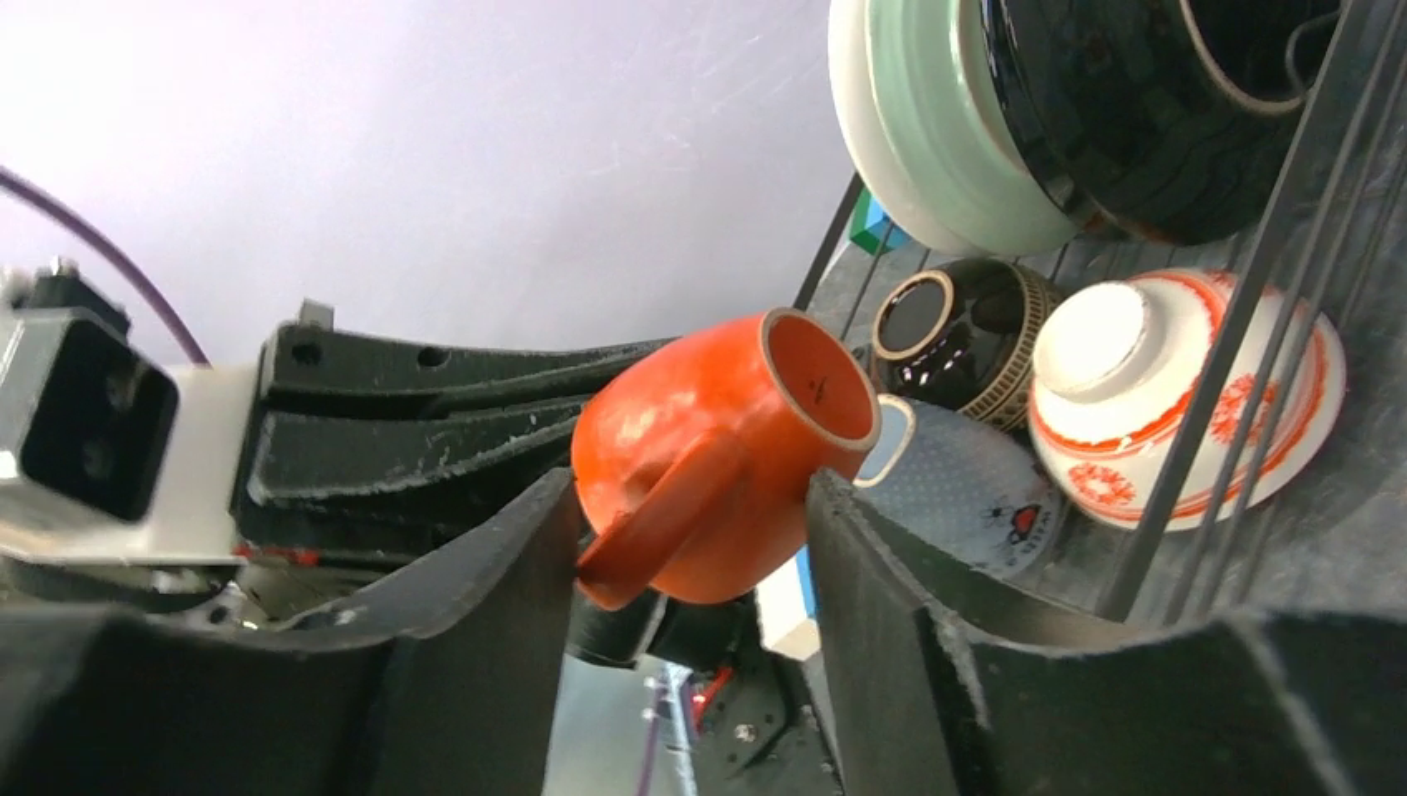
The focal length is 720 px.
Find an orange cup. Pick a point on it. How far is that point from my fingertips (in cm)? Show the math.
Where the fingertips would meet: pixel (692, 481), depth ~ 15.0 cm
Orange cup: pixel (740, 410), depth ~ 14.6 cm
Forward = object depth - fingertip depth = 14.6 - 15.0 = -0.4 cm
Right of the fingertips ~ 1.0 cm
Down from the fingertips ~ -1.5 cm
Straight-line distance = sqrt(forward**2 + right**2 + down**2) = sqrt((-0.4)**2 + 1.0**2 + (-1.5)**2) = 1.8 cm
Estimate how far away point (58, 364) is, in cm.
15.7
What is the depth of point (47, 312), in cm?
16.0
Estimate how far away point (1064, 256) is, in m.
0.417
